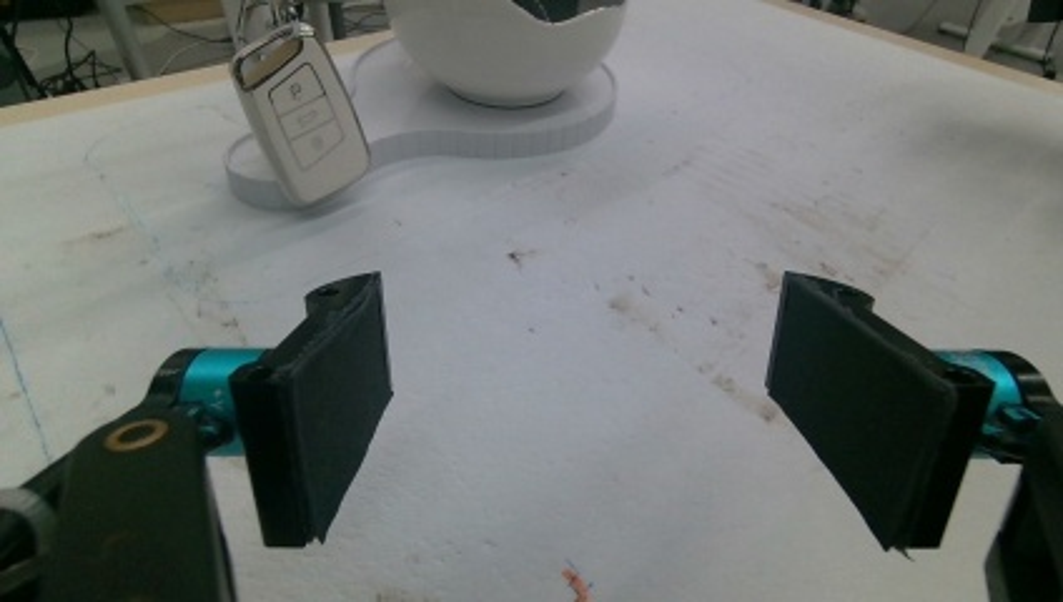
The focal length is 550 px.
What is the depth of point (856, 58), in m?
0.47
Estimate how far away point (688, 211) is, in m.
0.28
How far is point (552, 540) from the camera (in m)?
0.15
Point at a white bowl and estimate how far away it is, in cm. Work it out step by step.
Pixel: (507, 56)
Endpoints: (409, 53), (605, 53)
Size in the image = 605 - 409 = 196 px
Real size ~ 10.6 cm
Depth = focal length * real size / size in the image = 550 * 10.6 / 196 = 29.7 cm
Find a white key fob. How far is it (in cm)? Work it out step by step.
Pixel: (287, 79)
Endpoints: (255, 136), (345, 91)
Size in the image = sqrt((345 - 255)**2 + (136 - 91)**2) = 101 px
Real size ~ 4.2 cm
Depth = focal length * real size / size in the image = 550 * 4.2 / 101 = 22.9 cm
